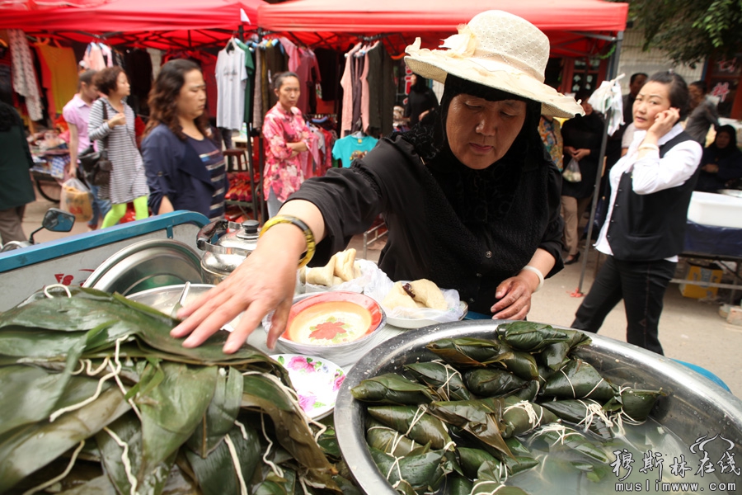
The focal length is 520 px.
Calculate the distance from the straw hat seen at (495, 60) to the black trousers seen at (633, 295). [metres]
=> 1.199 metres.
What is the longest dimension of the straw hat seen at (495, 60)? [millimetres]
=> 345 millimetres.
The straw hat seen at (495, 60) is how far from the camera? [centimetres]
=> 99.4 centimetres.
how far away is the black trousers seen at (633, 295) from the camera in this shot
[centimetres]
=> 182.3 centimetres.
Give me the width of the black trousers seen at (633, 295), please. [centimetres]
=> 38.5 centimetres.
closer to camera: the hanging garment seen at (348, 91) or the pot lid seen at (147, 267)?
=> The pot lid.
